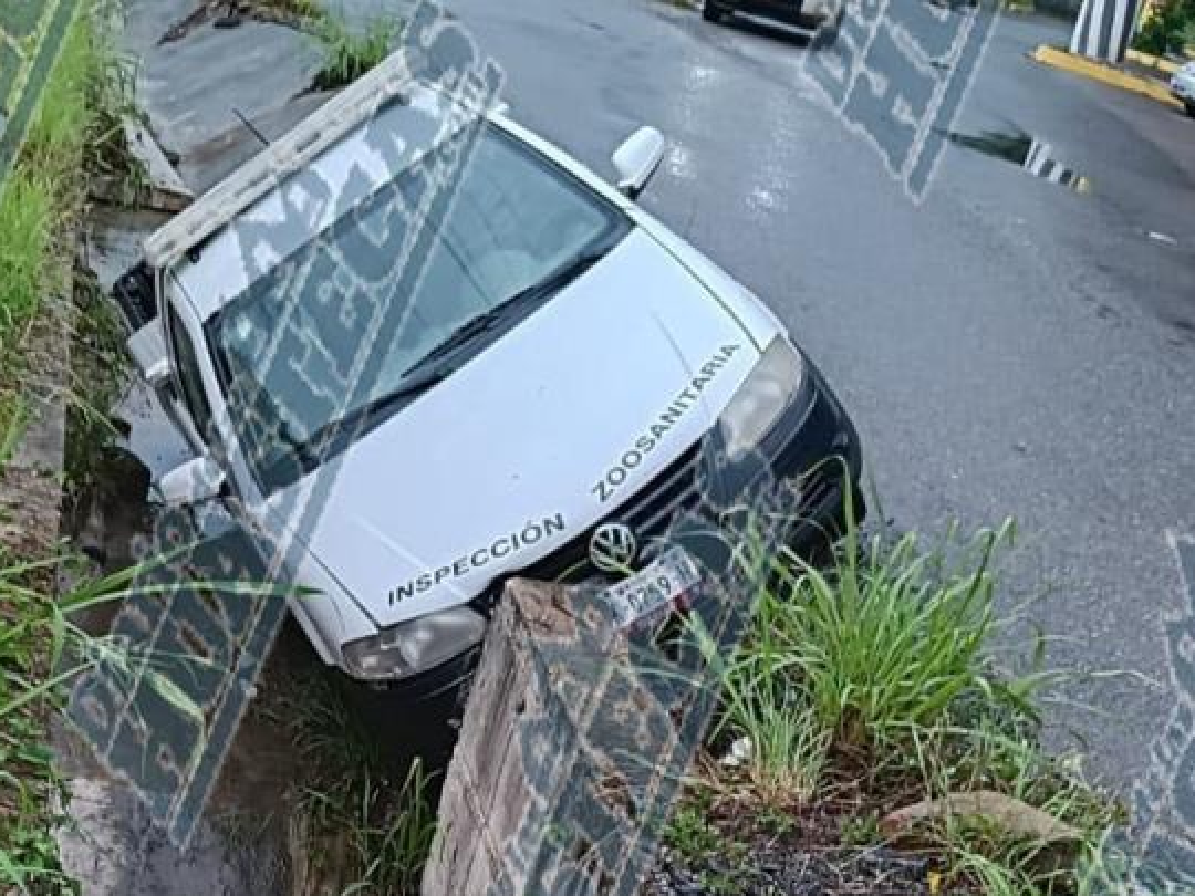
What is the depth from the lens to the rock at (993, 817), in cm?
248.8
